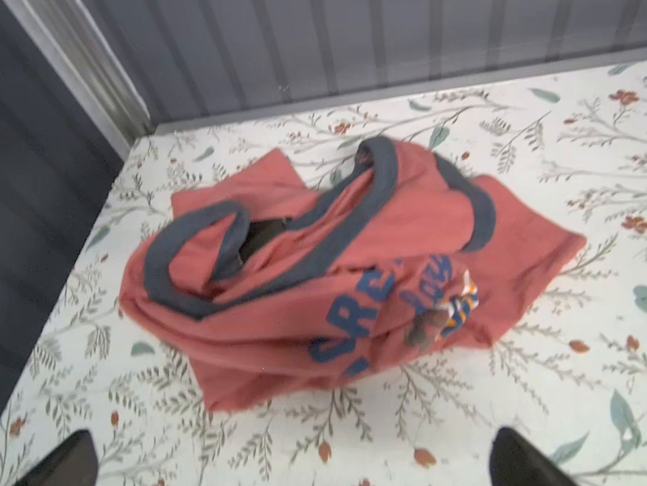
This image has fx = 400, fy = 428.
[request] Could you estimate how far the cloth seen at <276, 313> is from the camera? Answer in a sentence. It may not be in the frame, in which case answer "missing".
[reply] Its depth is about 22.7 cm.
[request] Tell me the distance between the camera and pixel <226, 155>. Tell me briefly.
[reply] Roughly 41.4 cm from the viewpoint.
